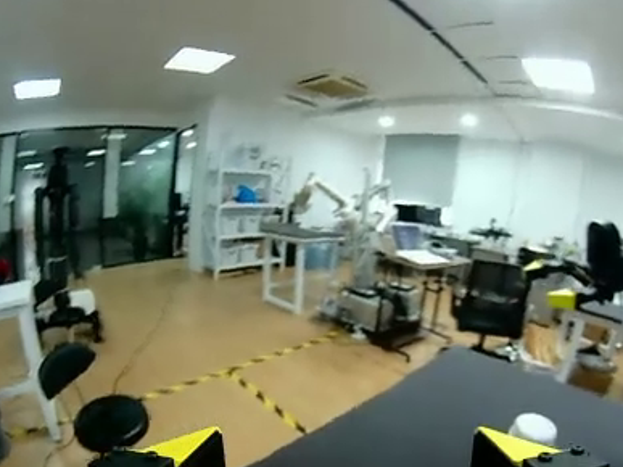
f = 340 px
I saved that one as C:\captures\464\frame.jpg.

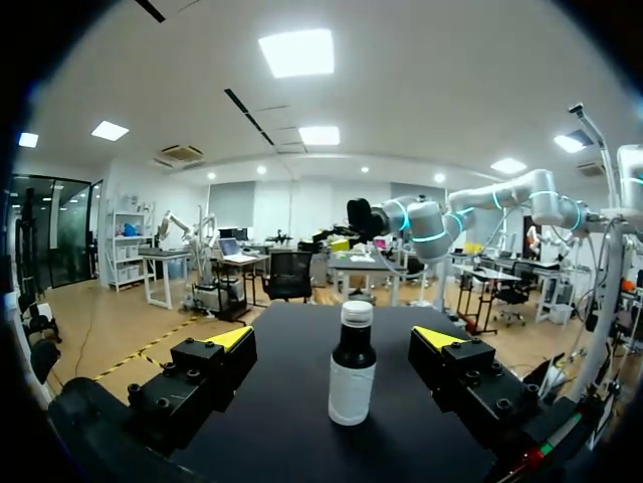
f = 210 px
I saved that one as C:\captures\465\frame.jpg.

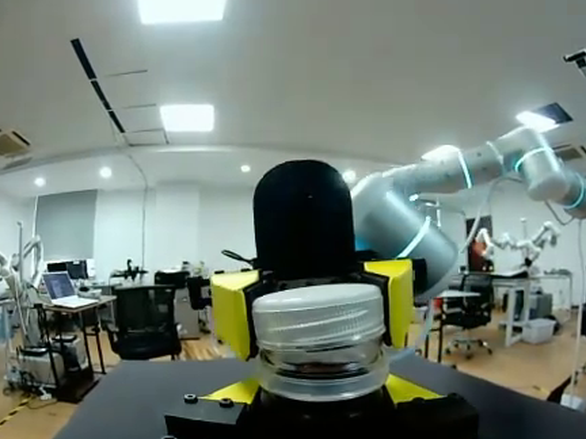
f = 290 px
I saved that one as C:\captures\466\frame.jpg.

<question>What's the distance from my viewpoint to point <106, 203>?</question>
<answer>3.43 m.</answer>
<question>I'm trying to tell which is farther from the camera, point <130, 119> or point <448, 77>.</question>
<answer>Point <130, 119>.</answer>
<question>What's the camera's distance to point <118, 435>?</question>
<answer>0.24 m.</answer>
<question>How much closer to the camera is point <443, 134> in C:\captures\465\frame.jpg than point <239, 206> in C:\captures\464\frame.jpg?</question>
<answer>1.88 m.</answer>
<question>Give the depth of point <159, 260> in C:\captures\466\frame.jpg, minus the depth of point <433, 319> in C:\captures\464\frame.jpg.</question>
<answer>0.85 m.</answer>
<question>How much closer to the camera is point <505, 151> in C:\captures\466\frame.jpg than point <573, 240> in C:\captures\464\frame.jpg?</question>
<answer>2.48 m.</answer>
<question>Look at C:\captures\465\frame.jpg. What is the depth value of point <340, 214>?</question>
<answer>4.14 m.</answer>
